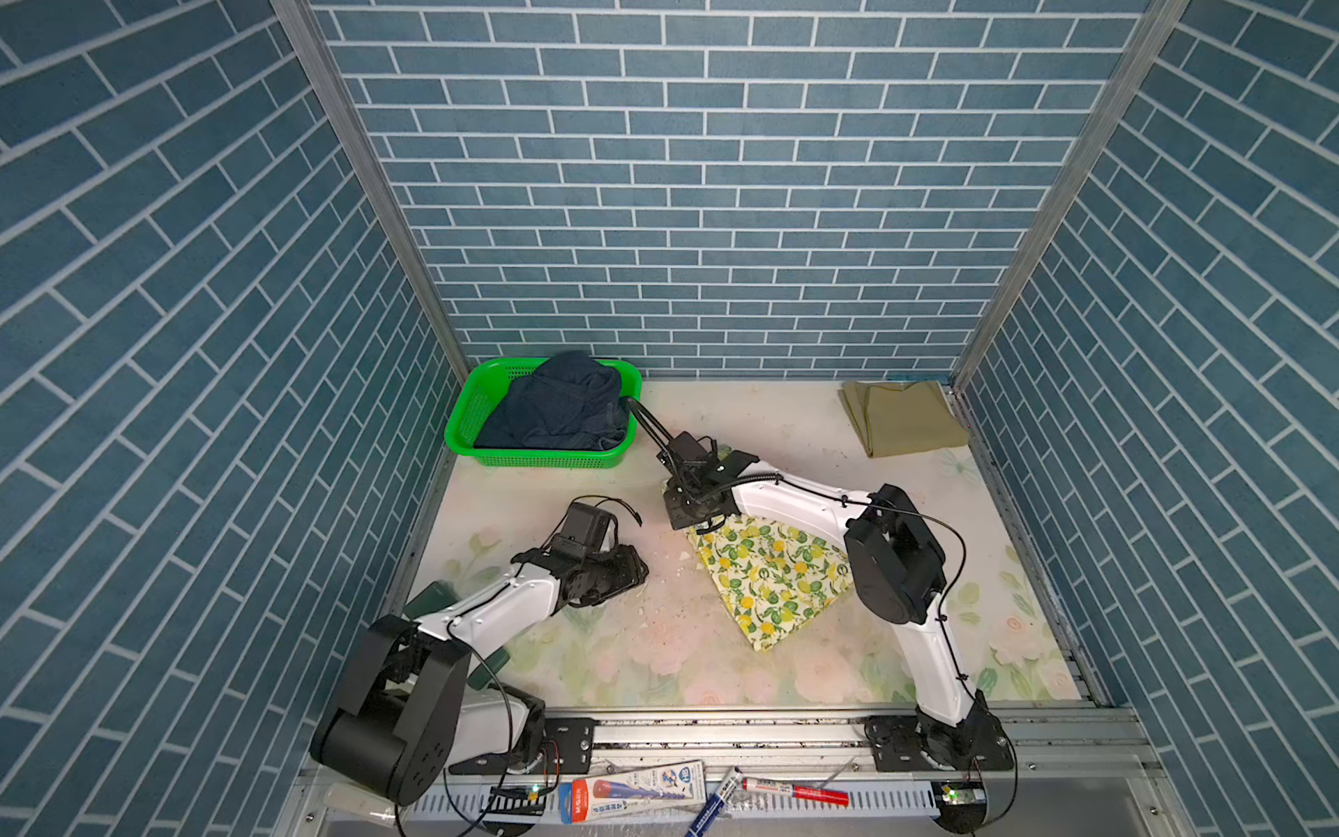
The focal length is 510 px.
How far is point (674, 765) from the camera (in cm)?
72.8
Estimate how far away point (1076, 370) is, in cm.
90.0
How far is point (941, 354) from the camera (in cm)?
123.7
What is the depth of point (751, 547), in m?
0.95
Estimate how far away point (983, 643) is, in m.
0.85
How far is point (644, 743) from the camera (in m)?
0.77
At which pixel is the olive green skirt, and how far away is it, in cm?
(911, 416), 115.4 cm
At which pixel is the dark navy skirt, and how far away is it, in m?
(573, 401), 1.109 m
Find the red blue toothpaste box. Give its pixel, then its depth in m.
(673, 785), 0.708 m
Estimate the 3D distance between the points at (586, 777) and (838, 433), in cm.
79.5
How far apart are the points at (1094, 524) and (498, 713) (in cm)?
94.7
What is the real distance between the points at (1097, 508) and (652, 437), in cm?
74.1
